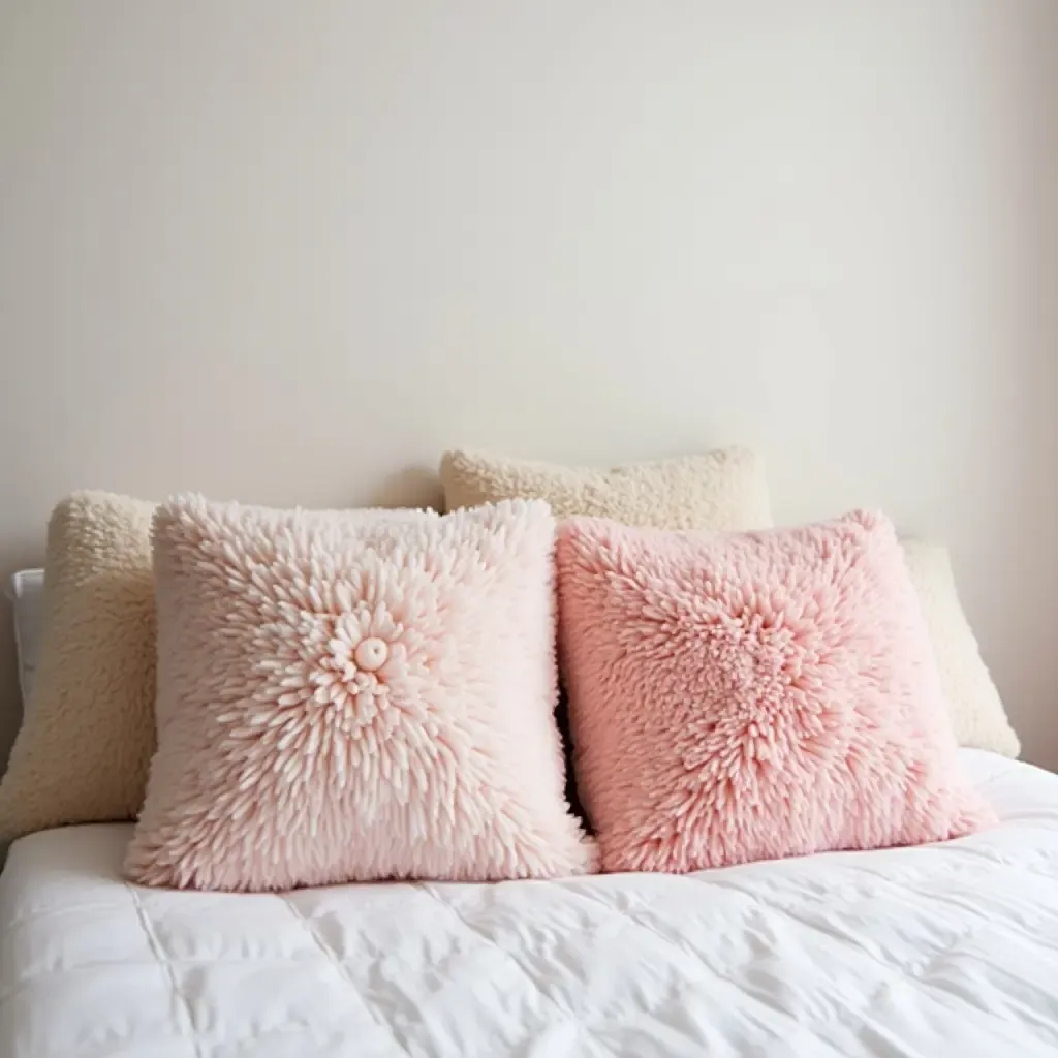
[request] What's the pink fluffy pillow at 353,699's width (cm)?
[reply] 41.4 cm
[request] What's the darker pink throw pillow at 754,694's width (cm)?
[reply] 41.4 cm
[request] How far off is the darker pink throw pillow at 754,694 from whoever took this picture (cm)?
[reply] 207.3 cm
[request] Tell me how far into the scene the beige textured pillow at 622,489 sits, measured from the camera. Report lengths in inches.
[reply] 97.0 in
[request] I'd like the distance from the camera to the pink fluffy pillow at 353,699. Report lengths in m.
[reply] 1.934 m
